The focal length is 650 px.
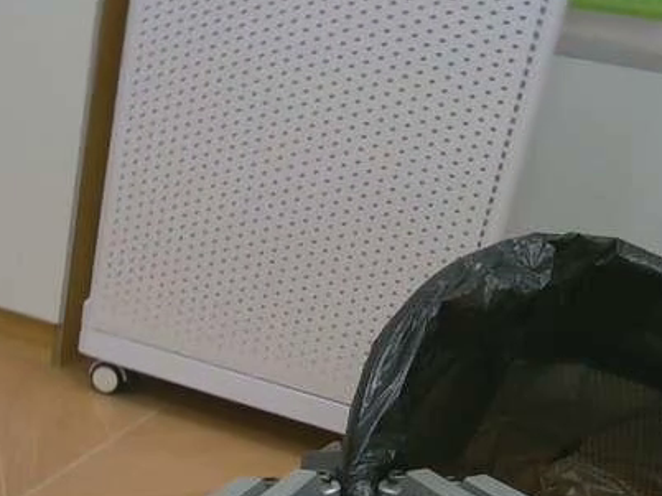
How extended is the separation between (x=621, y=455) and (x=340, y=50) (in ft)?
2.193

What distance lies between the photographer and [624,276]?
0.801 ft

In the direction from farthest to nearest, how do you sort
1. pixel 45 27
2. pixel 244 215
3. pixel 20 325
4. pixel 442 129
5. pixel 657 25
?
pixel 657 25
pixel 20 325
pixel 45 27
pixel 244 215
pixel 442 129

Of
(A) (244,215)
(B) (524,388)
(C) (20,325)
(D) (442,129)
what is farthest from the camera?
(C) (20,325)

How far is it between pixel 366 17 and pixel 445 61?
0.366 ft

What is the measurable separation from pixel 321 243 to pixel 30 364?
526 mm

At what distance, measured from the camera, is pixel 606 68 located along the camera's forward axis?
124.7 centimetres

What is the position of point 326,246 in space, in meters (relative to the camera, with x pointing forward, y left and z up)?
(0.854, 0.006, 0.001)

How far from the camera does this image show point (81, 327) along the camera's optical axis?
102.9 cm

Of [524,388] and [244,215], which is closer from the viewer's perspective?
[524,388]

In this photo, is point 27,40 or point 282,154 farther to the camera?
point 27,40

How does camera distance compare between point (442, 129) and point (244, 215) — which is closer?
point (442, 129)

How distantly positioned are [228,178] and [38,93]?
1.090ft

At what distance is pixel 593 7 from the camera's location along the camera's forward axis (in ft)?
4.084

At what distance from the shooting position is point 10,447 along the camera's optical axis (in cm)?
75.6

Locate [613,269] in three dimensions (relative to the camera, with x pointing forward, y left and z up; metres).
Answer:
(0.243, -0.105, -0.008)

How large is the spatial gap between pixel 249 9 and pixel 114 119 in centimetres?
24.1

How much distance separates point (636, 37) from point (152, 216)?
0.933 metres

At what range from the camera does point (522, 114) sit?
79.5cm

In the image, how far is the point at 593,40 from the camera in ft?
4.096

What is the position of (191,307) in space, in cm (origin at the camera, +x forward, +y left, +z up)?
(90.9, 19.7, -8.4)

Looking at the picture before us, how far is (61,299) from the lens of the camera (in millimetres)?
988

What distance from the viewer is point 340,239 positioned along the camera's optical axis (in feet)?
2.785
